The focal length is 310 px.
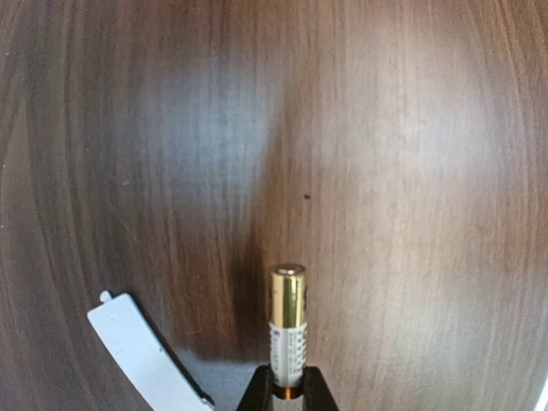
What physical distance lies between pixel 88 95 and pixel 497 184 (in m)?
0.166

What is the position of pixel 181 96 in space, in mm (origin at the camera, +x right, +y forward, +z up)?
(-32, 102, 38)

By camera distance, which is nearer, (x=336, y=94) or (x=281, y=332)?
(x=281, y=332)

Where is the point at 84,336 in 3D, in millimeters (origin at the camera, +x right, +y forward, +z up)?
(-82, 110, -55)

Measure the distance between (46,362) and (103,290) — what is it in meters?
0.061

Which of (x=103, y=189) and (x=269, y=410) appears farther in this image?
(x=103, y=189)

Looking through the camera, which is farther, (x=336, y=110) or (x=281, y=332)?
(x=336, y=110)

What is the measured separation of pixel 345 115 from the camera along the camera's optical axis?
104 mm

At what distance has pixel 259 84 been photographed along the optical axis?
0.102 m

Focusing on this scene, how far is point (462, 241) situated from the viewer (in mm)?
108

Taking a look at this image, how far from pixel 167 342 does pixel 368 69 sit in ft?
0.420

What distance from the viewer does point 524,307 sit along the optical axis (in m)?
0.112

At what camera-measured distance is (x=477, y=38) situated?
101mm

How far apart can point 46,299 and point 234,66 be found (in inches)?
4.86

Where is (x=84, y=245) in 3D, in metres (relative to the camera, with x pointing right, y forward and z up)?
(-0.074, 0.106, -0.015)

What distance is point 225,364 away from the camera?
0.111 m

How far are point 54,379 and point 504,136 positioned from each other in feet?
0.775

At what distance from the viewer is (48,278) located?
10.7 centimetres

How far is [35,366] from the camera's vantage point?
112mm

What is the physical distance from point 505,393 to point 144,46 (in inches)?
9.44

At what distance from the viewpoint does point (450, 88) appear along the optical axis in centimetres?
10.3
